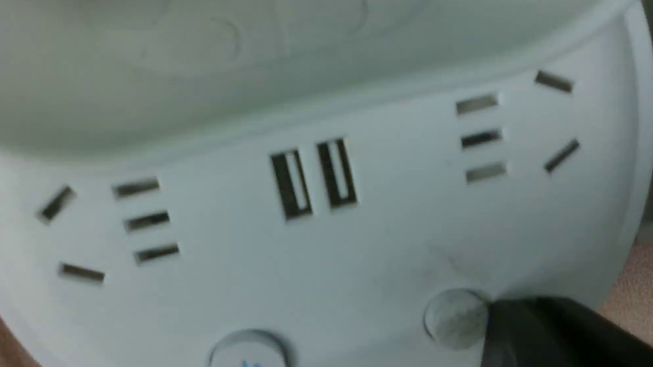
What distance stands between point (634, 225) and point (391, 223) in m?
0.050

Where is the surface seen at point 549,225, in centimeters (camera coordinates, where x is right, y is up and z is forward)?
(4.5, -0.8, 12.1)

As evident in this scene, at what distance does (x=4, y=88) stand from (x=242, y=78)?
0.049 metres

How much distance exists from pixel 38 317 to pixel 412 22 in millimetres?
92

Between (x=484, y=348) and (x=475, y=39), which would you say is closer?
(x=475, y=39)

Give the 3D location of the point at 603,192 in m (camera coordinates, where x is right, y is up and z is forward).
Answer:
(0.055, -0.002, 0.121)

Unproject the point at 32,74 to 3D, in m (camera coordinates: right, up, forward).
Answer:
(-0.034, 0.013, 0.069)

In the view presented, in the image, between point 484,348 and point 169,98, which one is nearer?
point 169,98

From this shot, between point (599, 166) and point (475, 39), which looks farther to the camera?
point (599, 166)

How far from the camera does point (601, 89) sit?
11.6cm

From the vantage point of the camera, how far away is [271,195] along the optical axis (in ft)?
0.372

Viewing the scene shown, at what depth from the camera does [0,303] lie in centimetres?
11.7

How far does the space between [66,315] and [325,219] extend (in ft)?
0.178

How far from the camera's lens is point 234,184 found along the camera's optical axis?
4.41 inches

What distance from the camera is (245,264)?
0.380 ft

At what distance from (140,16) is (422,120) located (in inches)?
2.16

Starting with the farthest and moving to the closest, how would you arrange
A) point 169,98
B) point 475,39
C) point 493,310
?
point 493,310, point 169,98, point 475,39

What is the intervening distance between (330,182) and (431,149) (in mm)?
20

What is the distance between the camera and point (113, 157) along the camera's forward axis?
5.3 cm

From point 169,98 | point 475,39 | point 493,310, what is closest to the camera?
point 475,39

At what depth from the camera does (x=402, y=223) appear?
0.118 m

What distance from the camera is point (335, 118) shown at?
0.365 feet

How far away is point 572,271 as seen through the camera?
12.4 centimetres
